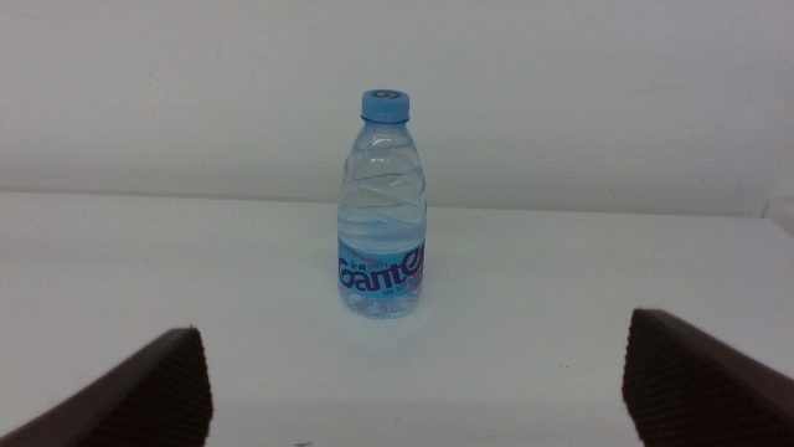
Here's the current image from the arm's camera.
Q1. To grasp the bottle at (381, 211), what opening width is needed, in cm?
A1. Approximately 6.2 cm.

